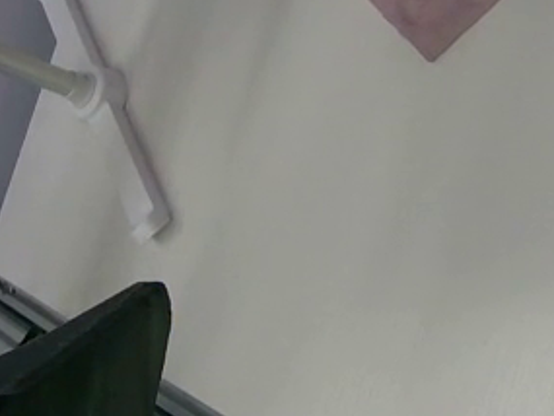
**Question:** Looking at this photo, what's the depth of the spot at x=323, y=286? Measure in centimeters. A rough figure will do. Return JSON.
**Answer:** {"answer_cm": 56}

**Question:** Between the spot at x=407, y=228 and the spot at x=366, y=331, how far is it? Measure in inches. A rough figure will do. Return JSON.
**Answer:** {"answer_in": 3}

